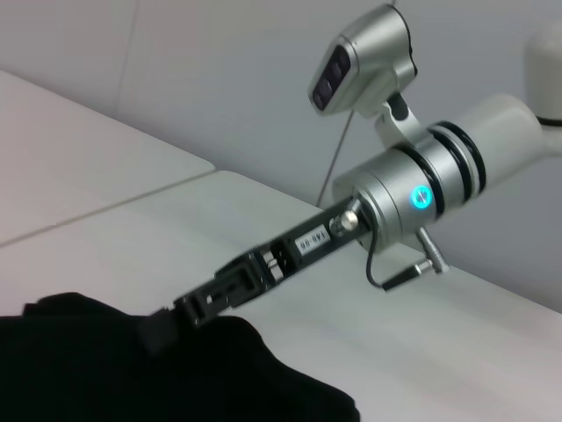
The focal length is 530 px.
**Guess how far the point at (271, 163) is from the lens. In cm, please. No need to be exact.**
86 cm

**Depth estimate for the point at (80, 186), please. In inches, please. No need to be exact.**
24 in

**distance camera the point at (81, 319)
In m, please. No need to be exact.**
0.37 m

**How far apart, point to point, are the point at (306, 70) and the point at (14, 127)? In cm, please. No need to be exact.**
41 cm

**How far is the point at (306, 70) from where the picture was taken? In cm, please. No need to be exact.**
80 cm

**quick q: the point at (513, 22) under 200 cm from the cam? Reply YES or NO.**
YES

